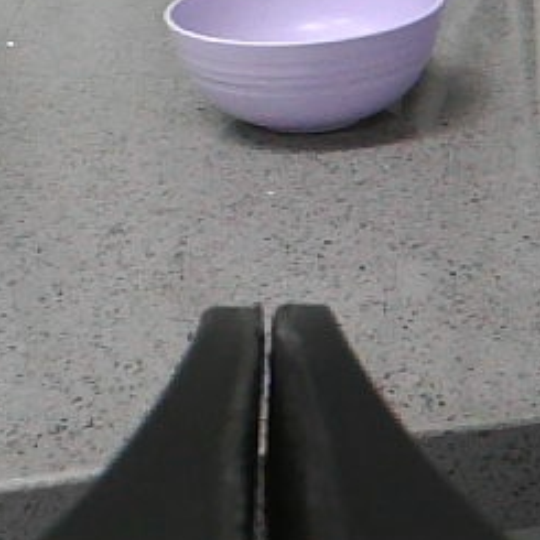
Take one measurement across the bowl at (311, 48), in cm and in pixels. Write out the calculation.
Actual size ≈ 11.7 cm
Endpoints: (177, 48), (433, 48)
Apparent size = 433 - 177 = 256 px
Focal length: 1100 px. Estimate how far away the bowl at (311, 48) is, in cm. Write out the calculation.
Depth = focal length · actual size / apparent size = 1100 · 11.7 / 256 = 50.3 cm
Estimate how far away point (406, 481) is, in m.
0.08
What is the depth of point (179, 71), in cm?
63.6
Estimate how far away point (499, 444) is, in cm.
32.1
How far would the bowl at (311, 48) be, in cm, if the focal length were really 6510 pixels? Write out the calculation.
Depth = focal length · actual size / apparent size = 6510 · 11.7 / 256 = 297.5 cm
